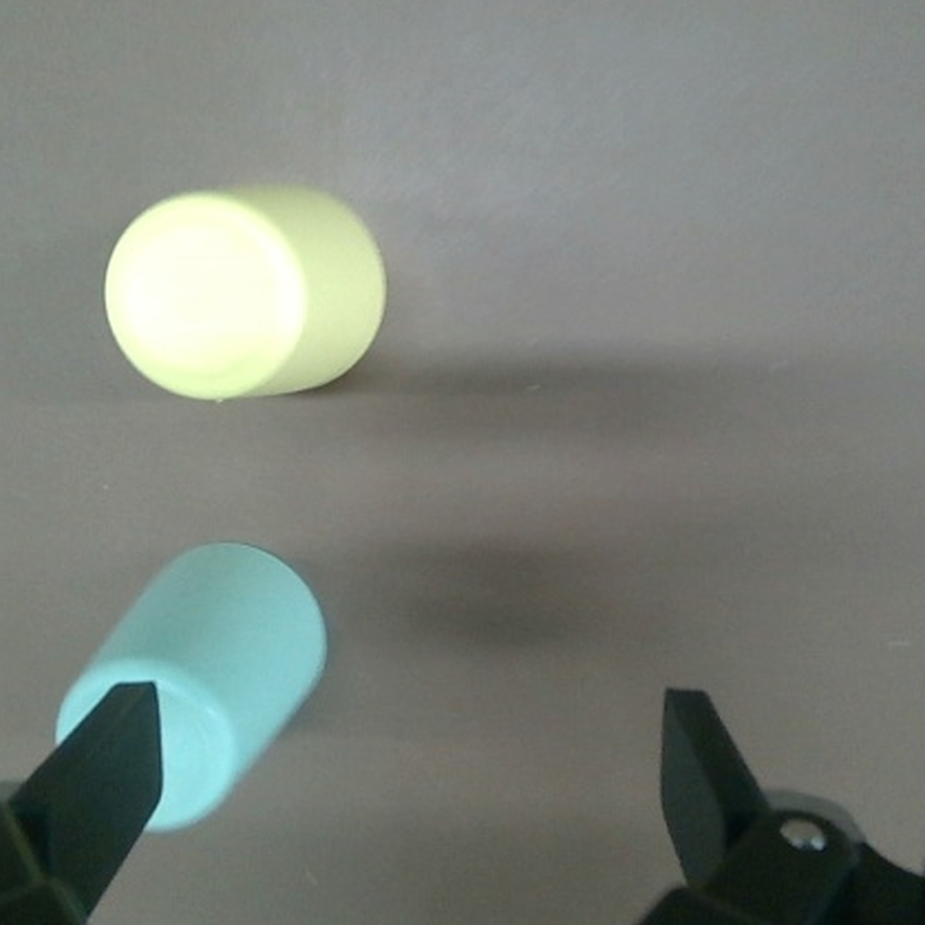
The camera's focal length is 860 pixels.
If this photo were rotated 180 degrees, which would then sit nearer the top edge, the yellow cup @ (246, 290) or the light blue cup @ (228, 636)?
the light blue cup
Suppose the picture is shown in a mirror. Does the yellow cup @ (246, 290) then appear on the left?
no
With the gripper at the image centre, which of its sides is more likely to bump the light blue cup @ (228, 636), left or right?
left
If an object at the centre and the yellow cup @ (246, 290) were listed from left to right, would the yellow cup @ (246, 290) be listed before or after the centre object?
before
